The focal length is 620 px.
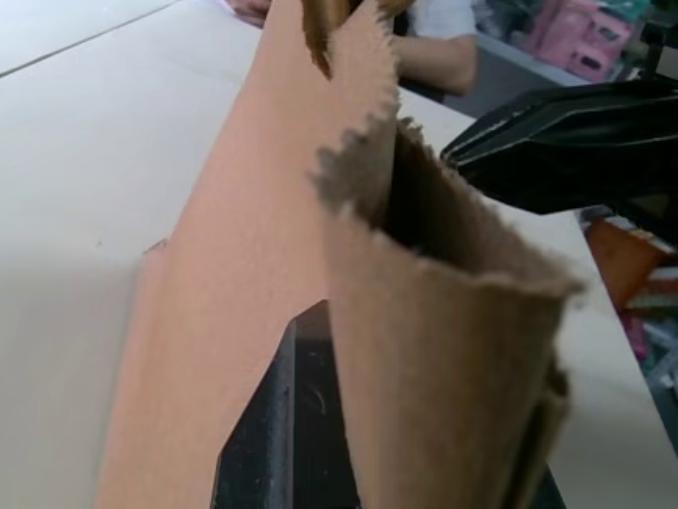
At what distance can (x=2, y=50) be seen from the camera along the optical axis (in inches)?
13.86

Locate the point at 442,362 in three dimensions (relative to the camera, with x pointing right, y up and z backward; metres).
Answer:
(0.008, -0.009, -0.050)

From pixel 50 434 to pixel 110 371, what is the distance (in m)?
0.03

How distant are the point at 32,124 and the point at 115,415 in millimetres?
183

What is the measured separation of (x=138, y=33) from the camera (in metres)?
0.47

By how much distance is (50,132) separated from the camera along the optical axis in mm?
299

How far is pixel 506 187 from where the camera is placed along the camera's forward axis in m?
0.17

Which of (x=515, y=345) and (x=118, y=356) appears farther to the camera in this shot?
(x=118, y=356)

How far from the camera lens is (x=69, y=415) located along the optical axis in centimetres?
17.7

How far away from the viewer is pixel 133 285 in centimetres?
23.4

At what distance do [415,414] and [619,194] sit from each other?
0.15 meters

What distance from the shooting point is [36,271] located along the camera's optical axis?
0.22 metres

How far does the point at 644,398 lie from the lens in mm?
329

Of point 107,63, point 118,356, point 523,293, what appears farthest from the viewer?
point 107,63

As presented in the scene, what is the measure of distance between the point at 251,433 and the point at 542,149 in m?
0.12

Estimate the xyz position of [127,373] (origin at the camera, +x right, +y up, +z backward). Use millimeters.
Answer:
(-69, -39, -196)

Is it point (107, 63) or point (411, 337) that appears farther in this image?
point (107, 63)

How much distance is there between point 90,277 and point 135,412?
71 millimetres

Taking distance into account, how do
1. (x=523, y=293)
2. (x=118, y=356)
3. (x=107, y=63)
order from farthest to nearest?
(x=107, y=63) → (x=118, y=356) → (x=523, y=293)

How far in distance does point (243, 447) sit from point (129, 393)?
5.37 inches

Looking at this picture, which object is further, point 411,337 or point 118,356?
point 118,356

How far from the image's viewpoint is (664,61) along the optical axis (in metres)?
0.18

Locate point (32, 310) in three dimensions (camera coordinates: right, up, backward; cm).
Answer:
(-10.6, -1.9, -20.3)
